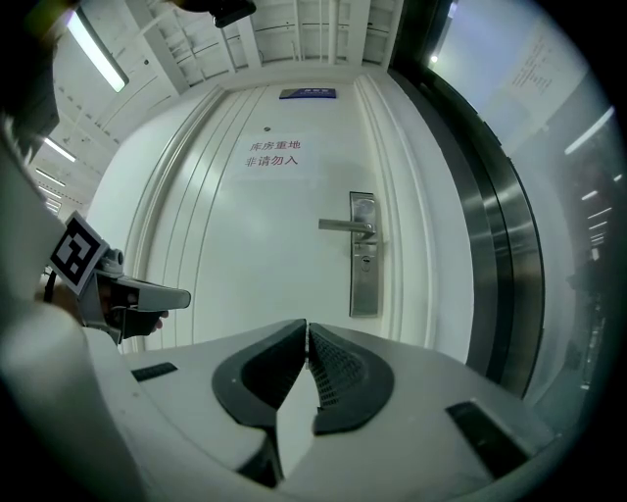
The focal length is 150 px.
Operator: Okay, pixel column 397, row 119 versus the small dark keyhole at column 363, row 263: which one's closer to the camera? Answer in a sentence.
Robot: The nearer to the camera, of pixel column 397, row 119 and the small dark keyhole at column 363, row 263, is the small dark keyhole at column 363, row 263.
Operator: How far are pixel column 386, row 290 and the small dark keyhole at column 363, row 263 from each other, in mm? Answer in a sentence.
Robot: A straight line from pixel column 386, row 290 to the small dark keyhole at column 363, row 263 would be 86 millimeters long.
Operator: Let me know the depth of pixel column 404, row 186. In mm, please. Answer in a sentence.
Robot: Measured from the camera, pixel column 404, row 186 is 351 millimeters away.
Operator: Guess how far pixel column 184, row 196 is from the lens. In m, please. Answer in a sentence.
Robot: The range from the camera to pixel column 184, row 196 is 0.434 meters.
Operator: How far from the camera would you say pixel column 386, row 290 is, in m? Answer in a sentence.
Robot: Along the camera's viewing axis, pixel column 386, row 290 is 0.322 meters out.
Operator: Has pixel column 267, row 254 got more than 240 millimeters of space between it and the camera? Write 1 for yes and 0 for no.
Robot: 1
